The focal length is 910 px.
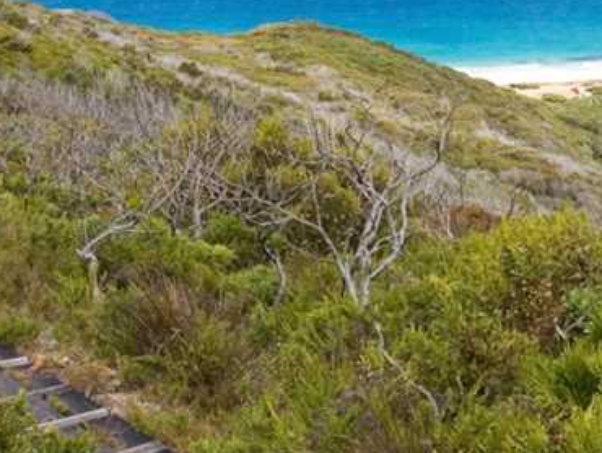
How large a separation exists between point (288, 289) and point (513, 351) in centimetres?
352

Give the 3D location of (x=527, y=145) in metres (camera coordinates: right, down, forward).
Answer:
(11.02, -3.89, 43.16)

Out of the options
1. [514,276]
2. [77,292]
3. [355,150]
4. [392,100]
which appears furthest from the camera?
[392,100]

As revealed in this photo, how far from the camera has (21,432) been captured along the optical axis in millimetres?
5041

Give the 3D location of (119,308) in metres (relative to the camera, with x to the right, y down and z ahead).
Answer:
(-1.49, 0.67, 7.73)

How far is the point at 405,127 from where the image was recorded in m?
38.3

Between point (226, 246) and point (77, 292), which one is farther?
point (226, 246)

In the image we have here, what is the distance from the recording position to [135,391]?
7011mm

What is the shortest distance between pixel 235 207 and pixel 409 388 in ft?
20.4

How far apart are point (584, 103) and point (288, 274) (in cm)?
6182

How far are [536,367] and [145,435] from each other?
2.76 m

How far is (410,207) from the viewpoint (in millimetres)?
12735

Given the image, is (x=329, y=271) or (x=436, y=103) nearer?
(x=329, y=271)

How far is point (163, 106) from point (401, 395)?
640 inches

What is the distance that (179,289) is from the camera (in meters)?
8.14

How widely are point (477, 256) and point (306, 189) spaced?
208 inches

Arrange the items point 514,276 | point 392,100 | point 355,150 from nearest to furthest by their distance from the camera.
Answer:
point 514,276 → point 355,150 → point 392,100

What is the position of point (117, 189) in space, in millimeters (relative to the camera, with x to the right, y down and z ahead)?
(-2161, -449, 10998)

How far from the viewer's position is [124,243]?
9.62 meters

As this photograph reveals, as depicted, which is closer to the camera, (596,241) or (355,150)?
(596,241)

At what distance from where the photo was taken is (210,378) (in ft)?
23.1

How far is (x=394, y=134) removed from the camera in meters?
35.2

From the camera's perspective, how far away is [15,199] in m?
10.6
